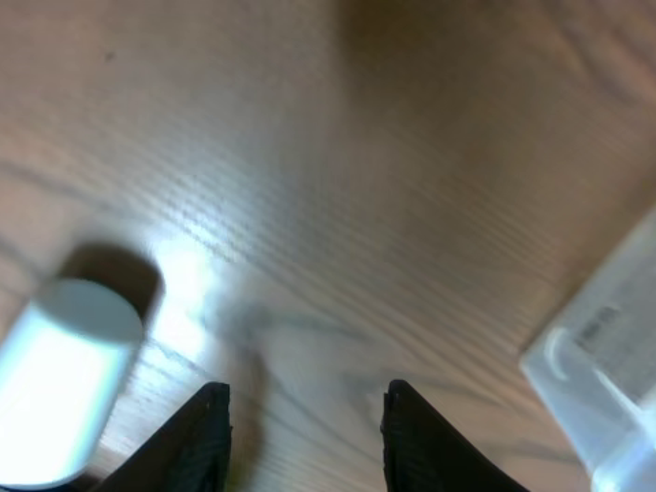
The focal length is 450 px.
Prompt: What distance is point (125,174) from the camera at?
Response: approx. 232 millimetres

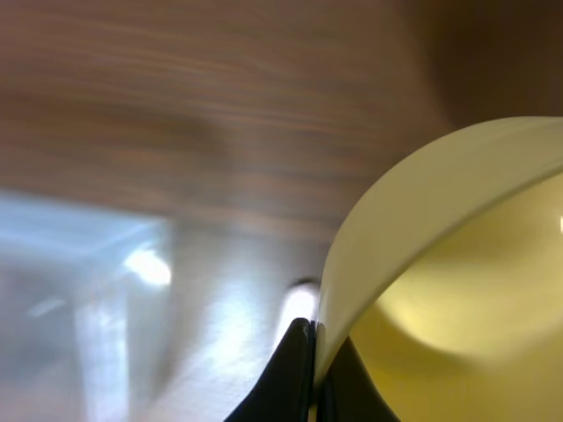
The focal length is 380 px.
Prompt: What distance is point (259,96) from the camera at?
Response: approx. 251 millimetres

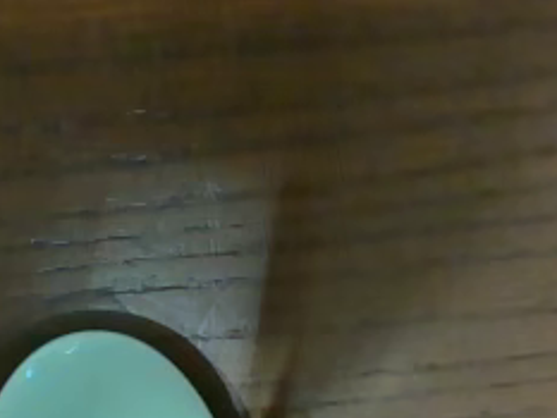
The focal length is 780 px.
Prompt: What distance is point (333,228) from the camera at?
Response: approx. 80 millimetres

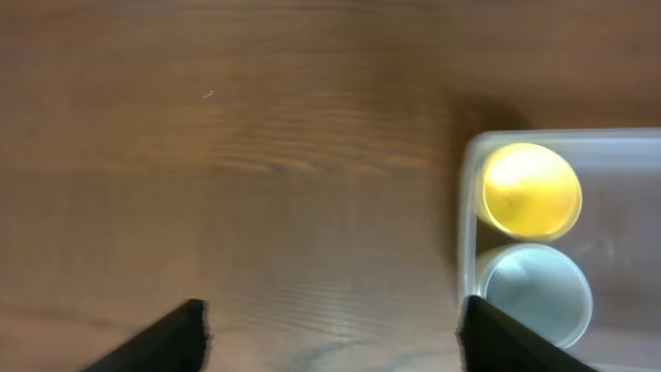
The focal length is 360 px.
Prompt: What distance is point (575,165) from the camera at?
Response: approx. 366 millimetres

